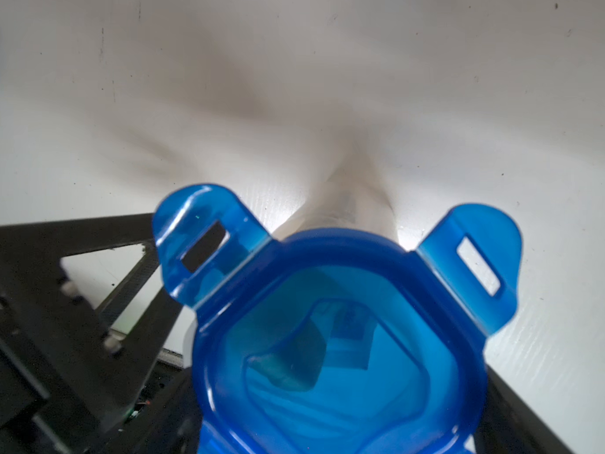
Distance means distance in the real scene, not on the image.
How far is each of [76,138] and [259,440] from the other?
26.9cm

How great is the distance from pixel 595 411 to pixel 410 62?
29.3cm

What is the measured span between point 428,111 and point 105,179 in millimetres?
259

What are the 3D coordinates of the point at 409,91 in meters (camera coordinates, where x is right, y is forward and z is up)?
(0.072, 0.187, 0.084)

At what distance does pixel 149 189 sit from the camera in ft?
0.83

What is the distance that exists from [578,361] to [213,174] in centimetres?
31.3

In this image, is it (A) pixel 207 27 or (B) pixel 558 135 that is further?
(A) pixel 207 27

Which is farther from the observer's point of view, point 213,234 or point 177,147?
point 177,147

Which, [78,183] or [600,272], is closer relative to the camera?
[600,272]

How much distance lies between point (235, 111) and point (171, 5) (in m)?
0.08

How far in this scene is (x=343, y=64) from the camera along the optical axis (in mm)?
192

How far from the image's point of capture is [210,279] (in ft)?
0.28

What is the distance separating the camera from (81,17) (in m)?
0.23

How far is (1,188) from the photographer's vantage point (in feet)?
0.95

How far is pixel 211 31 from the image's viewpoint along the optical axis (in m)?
0.21

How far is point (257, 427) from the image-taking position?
0.09 metres

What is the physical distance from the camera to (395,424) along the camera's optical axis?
8.3 cm

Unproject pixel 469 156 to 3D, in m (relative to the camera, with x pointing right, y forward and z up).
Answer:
(0.114, 0.190, 0.045)

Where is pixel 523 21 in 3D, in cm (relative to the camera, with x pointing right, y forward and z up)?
(13.3, 16.2, 11.6)

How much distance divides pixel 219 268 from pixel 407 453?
72mm

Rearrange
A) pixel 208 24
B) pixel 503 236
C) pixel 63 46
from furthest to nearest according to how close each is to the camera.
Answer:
pixel 63 46 → pixel 208 24 → pixel 503 236

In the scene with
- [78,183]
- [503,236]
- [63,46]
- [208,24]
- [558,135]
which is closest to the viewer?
[503,236]

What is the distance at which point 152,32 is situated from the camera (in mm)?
217
